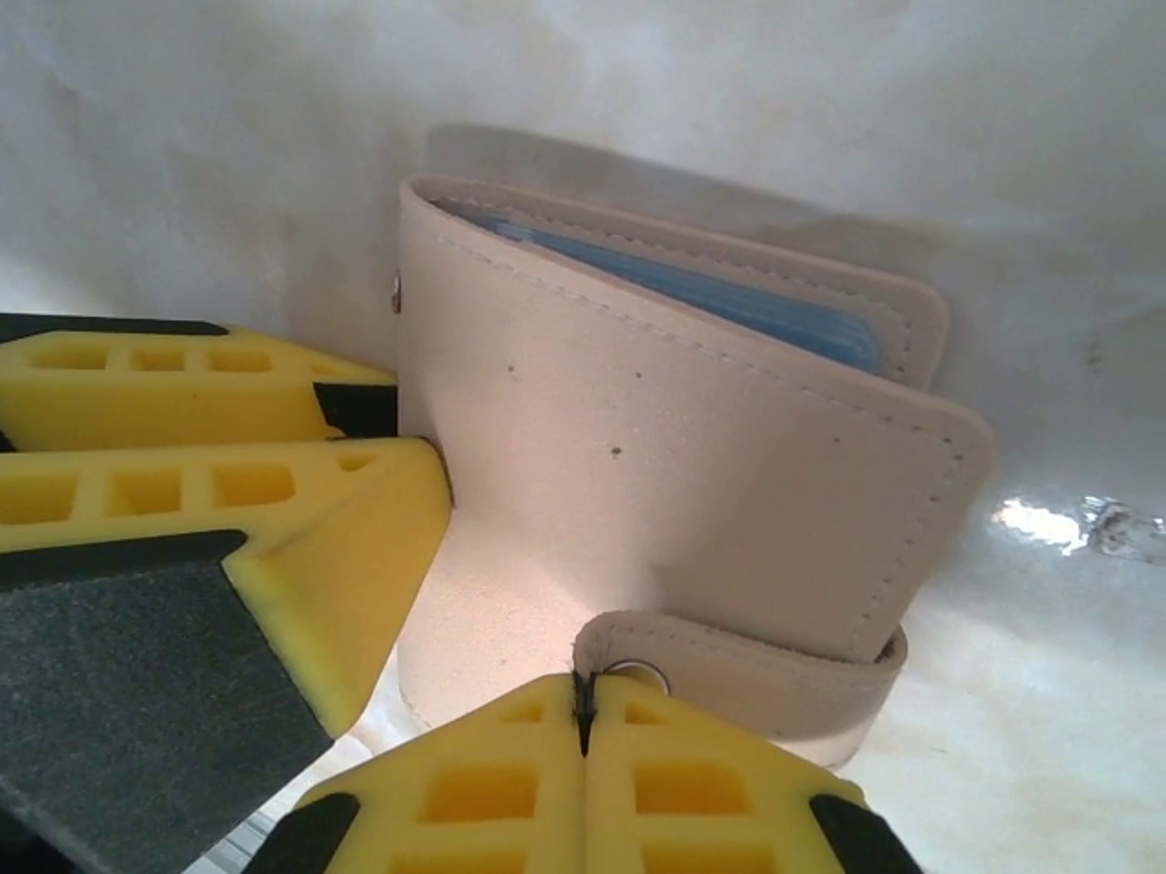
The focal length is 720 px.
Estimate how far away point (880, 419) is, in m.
0.078
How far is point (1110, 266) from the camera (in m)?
0.073
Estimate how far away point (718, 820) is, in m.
0.060
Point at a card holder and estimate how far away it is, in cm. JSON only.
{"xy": [705, 459], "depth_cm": 8.6}
